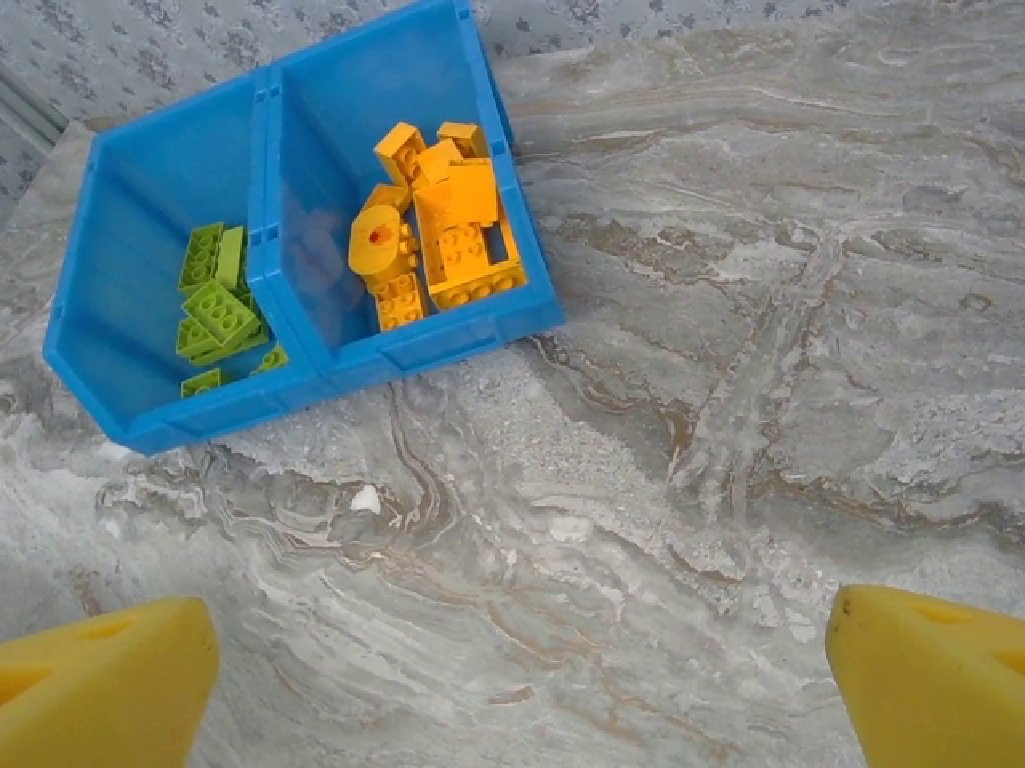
(1) If the small green lego near (233, 240) were slid sideways to the farther side edge of the photo, which edge would it reach, right or left?
Solution: right
(2) Hit the blue bin near (268, 152) from its right side, as seen in the image: would it move toward the picture's middle?
Solution: no
